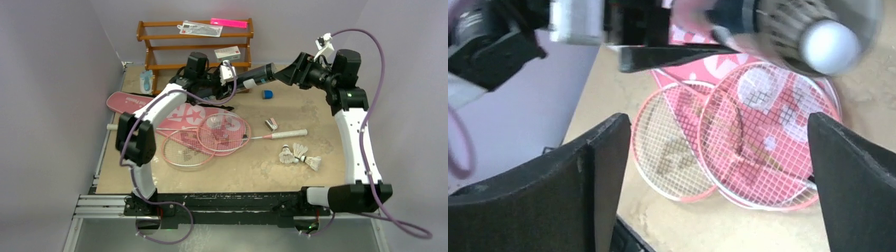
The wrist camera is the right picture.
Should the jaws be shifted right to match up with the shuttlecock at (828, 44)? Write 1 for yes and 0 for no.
1

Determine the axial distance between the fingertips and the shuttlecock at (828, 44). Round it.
4 cm

